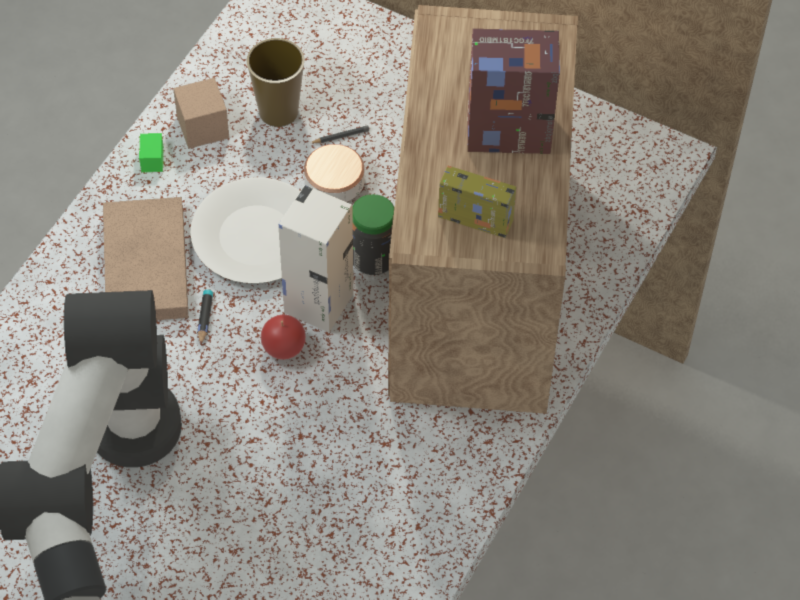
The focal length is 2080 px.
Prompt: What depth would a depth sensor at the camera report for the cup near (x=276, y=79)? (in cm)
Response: 299

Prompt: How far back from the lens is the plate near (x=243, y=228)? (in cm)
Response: 289

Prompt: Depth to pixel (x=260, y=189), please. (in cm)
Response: 292

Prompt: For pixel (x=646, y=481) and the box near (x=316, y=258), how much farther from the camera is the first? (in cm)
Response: 78

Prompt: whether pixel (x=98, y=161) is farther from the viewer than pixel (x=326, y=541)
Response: Yes

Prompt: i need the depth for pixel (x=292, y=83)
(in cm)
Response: 291

